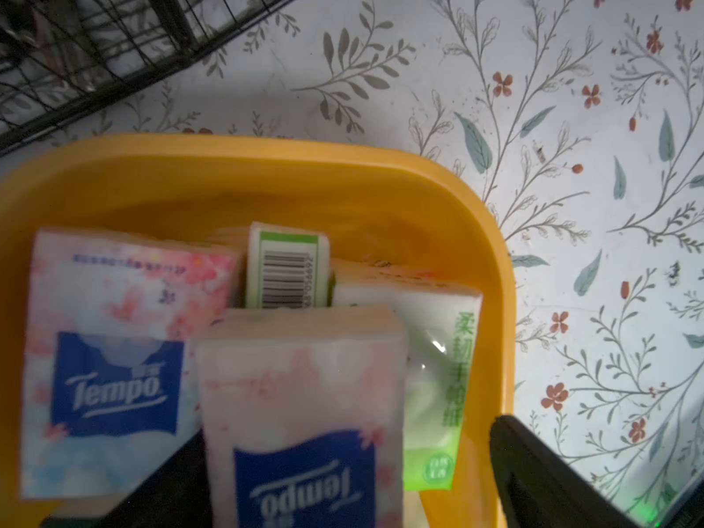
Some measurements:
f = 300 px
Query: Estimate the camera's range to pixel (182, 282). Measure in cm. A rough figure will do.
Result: Roughly 8 cm from the viewpoint.
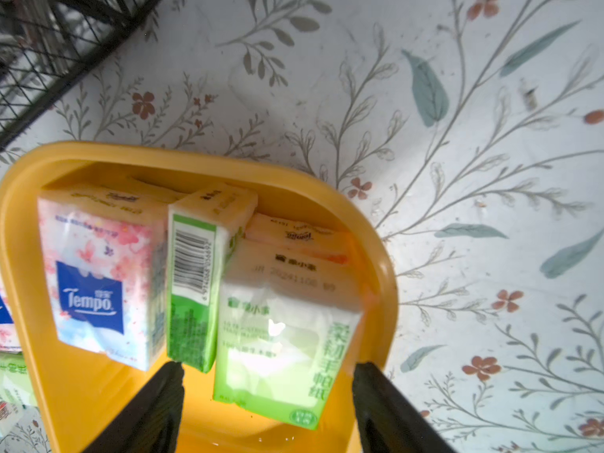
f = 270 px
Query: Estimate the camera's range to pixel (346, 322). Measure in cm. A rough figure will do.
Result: Roughly 10 cm from the viewpoint.
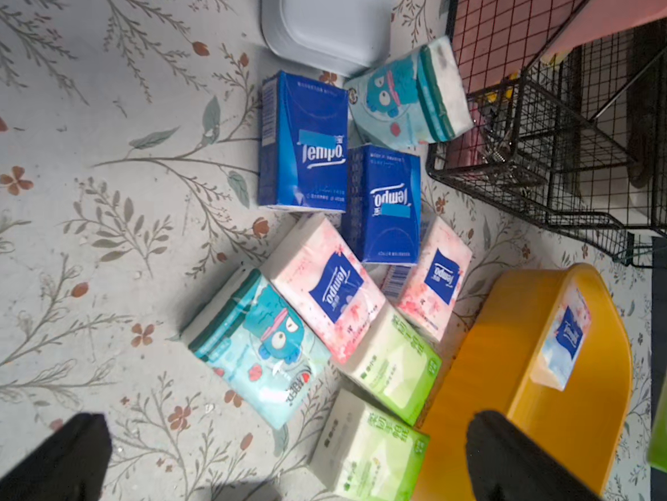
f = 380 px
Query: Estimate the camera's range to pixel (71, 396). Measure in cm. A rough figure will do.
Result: Roughly 18 cm from the viewpoint.
